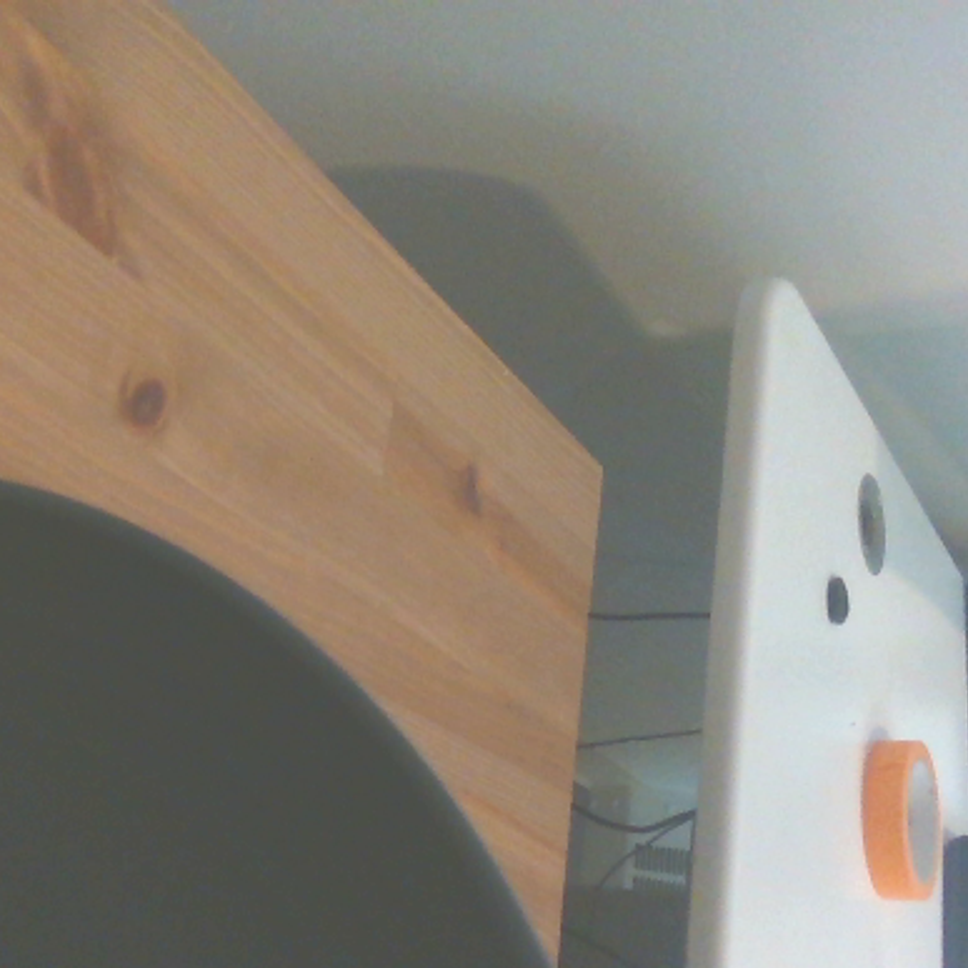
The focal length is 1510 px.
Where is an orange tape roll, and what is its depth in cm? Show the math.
Position in the image: (899, 774)
Opposite edges: (902, 741), (902, 899)
Size in pixels = 899 - 741 = 158 px
Real size ~ 9.9 cm
Depth = focal length * real size / size in pixels = 1510 * 9.9 / 158 = 94.6 cm
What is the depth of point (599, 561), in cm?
150.4
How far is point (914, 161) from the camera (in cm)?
88.5
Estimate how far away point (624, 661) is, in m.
1.68
